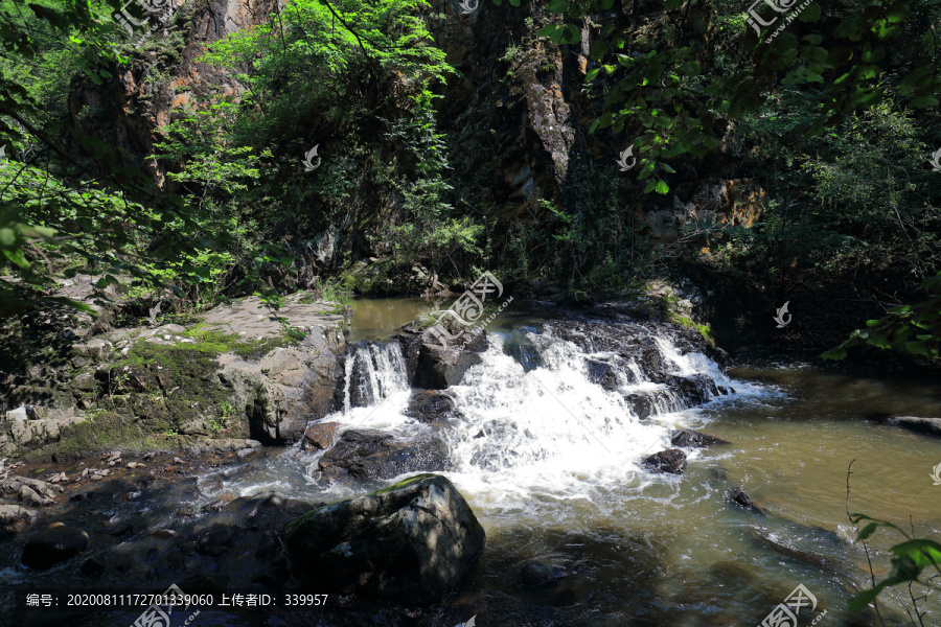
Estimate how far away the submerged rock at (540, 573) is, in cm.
428.5
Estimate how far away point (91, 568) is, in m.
4.145
